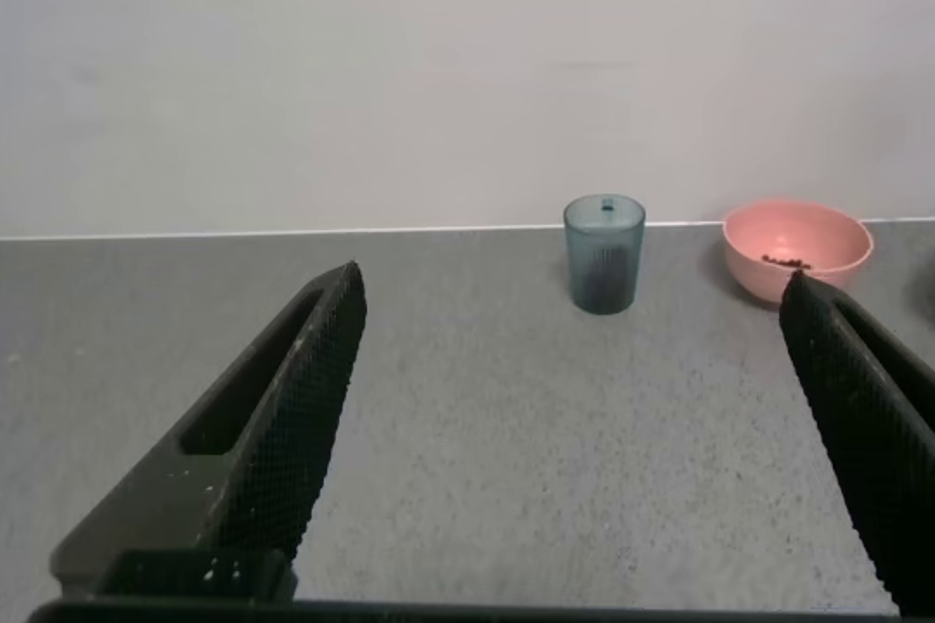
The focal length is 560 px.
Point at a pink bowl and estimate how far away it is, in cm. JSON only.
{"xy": [797, 248], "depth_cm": 64.1}
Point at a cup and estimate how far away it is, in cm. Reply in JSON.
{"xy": [603, 253], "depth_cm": 57.1}
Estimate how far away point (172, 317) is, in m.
0.680
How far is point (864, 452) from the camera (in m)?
0.091
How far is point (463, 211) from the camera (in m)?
0.784
